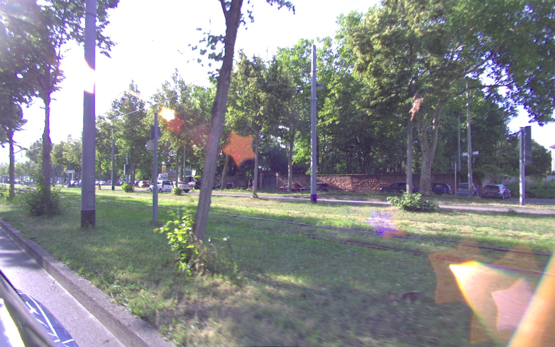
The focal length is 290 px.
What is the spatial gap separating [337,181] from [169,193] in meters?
22.6

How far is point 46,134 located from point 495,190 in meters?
33.7

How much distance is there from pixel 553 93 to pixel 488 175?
14447mm

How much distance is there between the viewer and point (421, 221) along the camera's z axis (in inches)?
377

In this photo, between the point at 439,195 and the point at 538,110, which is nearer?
the point at 538,110

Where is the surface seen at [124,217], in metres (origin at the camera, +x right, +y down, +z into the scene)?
(-5.81, 1.71, 11.25)

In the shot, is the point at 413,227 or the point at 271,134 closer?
the point at 413,227

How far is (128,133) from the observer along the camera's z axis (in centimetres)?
3049

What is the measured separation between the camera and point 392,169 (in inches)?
1881

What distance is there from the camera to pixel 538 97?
20.3 metres

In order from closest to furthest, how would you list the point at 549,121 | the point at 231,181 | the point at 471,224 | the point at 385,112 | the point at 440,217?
the point at 471,224 → the point at 440,217 → the point at 385,112 → the point at 549,121 → the point at 231,181

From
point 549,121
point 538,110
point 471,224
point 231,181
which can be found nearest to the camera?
point 471,224

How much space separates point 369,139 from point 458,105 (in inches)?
371

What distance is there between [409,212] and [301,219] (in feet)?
17.1

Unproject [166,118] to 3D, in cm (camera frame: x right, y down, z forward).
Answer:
(-834, -412, 2252)

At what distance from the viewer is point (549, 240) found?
621 cm

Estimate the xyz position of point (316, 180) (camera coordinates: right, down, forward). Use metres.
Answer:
(2.38, 0.42, 15.98)

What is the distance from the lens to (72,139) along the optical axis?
148 feet

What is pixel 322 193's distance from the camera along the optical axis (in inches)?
1186

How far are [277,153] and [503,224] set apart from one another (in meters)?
55.1

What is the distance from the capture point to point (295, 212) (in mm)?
12879

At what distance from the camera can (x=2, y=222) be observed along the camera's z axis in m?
9.49

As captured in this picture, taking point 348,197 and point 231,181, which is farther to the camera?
point 231,181
